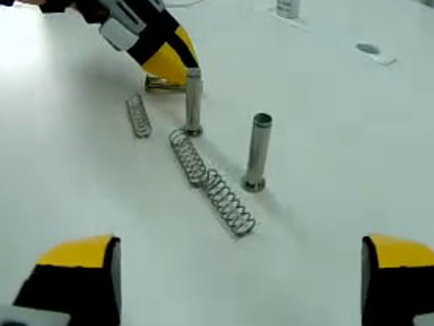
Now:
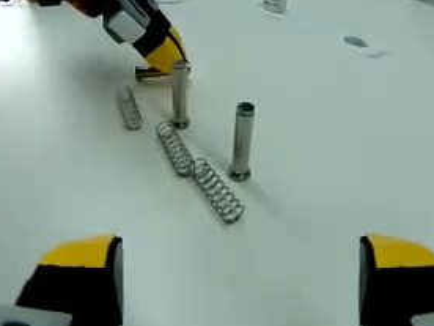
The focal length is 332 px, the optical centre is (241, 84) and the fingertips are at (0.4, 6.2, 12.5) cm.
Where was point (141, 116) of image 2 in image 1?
[150, 124]
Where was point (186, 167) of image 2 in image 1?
[199, 177]
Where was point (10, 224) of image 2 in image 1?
[18, 229]
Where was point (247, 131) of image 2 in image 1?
[264, 142]
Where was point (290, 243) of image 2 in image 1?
[302, 255]
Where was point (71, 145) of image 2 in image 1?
[81, 151]
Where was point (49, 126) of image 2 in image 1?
[58, 131]
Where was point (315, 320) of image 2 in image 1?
out of view
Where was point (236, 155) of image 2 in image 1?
[251, 165]
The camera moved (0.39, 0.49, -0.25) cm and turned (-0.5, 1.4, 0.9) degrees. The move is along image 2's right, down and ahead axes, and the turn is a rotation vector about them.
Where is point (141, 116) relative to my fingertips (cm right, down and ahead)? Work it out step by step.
Same point in image 1: (150, 124)
Lens distortion: small
Corrected for the turn = (150, 124) rotated by (0.5, -1.4, -0.9) degrees = (142, 123)
Parallax in y = 123 - 116 = 7 px, too small to triangulate
Estimated depth ≈ 28.2 cm
Right of the camera ≈ -8.8 cm
Down from the camera ≈ 2.8 cm
Offset = (right, down, depth) - fingertips = (-8.8, 2.8, 28.2) - (0.4, 6.2, 12.5) = (-9.2, -3.4, 15.7) cm
Between the fingers? no
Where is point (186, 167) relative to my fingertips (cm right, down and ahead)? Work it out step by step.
Same point in image 1: (199, 177)
Lens distortion: small
Corrected for the turn = (199, 177) rotated by (0.5, -1.4, -0.9) degrees = (192, 175)
Parallax in y = 175 - 167 = 8 px, too small to triangulate
Estimated depth ≈ 22.4 cm
Right of the camera ≈ -3.9 cm
Down from the camera ≈ 5.8 cm
Offset = (right, down, depth) - fingertips = (-3.9, 5.8, 22.4) - (0.4, 6.2, 12.5) = (-4.3, -0.4, 9.9) cm
Between the fingers? no
